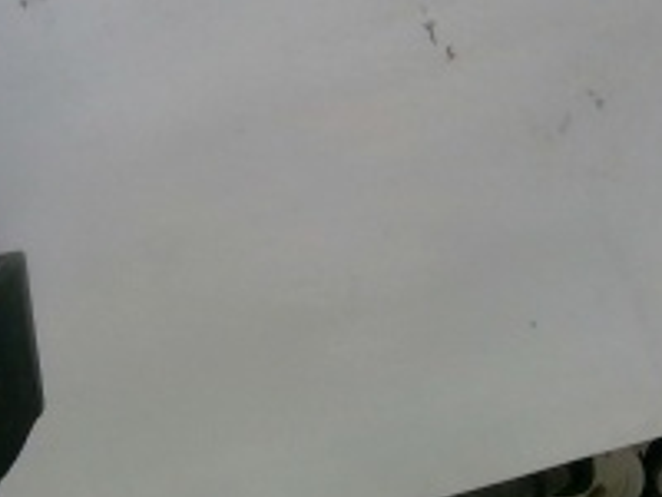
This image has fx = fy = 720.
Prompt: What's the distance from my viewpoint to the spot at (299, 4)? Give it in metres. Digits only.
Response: 0.244

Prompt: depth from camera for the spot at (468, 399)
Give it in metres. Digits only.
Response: 0.266

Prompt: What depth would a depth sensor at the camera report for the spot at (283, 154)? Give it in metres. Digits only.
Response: 0.253

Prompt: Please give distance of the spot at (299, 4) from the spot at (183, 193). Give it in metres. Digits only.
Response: 0.078

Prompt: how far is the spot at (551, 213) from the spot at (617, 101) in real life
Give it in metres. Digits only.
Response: 0.043

